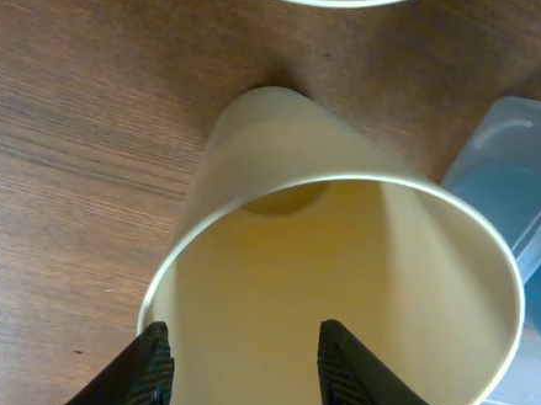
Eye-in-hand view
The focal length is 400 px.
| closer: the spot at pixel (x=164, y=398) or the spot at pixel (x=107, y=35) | spot at pixel (x=164, y=398) |
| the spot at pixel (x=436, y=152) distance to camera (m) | 0.272 |
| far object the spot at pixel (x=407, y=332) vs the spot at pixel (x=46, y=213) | spot at pixel (x=46, y=213) |
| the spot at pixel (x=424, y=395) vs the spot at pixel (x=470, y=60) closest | spot at pixel (x=424, y=395) |
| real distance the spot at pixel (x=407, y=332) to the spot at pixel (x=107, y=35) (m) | 0.203 |
